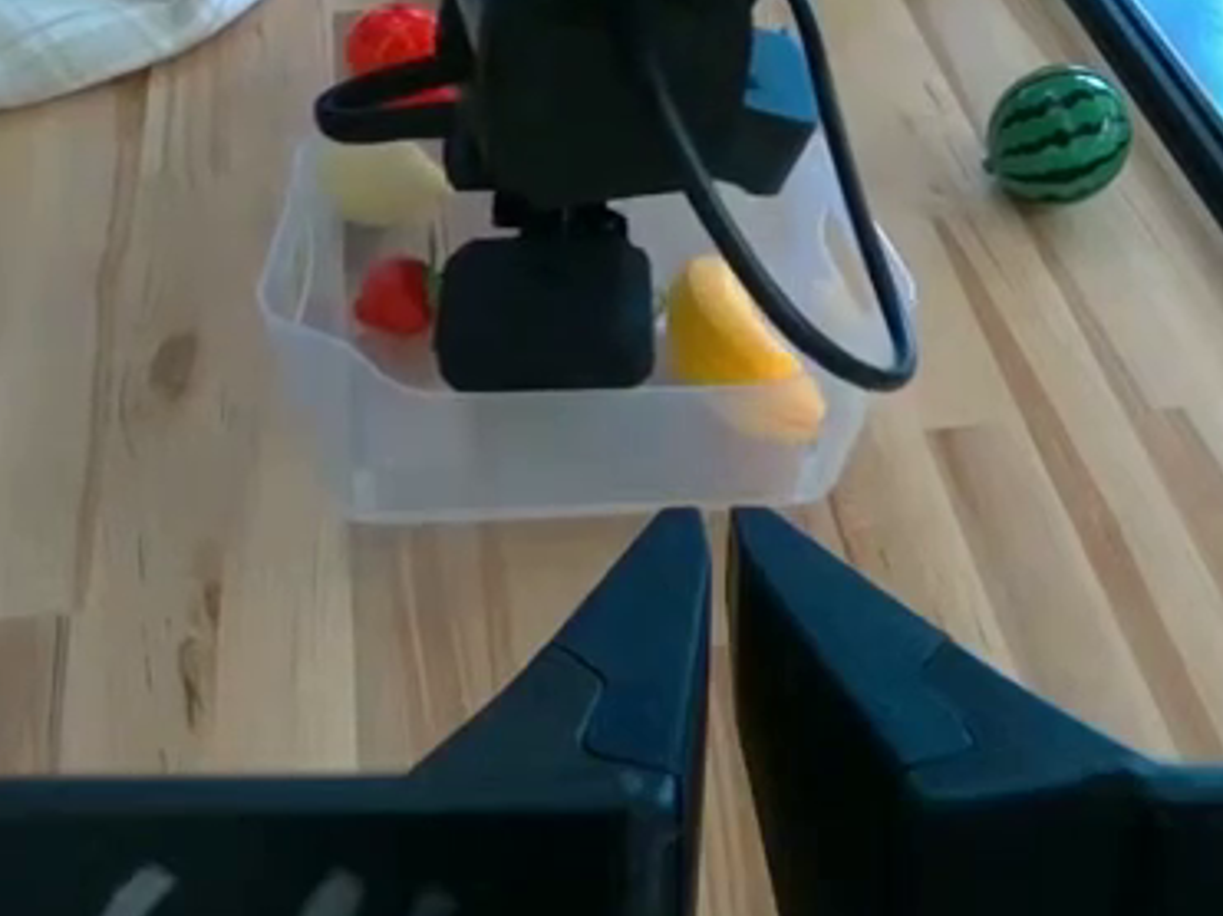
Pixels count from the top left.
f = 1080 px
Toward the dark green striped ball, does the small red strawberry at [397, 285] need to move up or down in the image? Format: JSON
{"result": "up"}

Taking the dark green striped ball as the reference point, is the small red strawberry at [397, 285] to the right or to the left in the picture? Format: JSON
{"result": "left"}

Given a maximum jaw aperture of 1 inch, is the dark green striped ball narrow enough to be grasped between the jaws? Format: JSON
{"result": false}

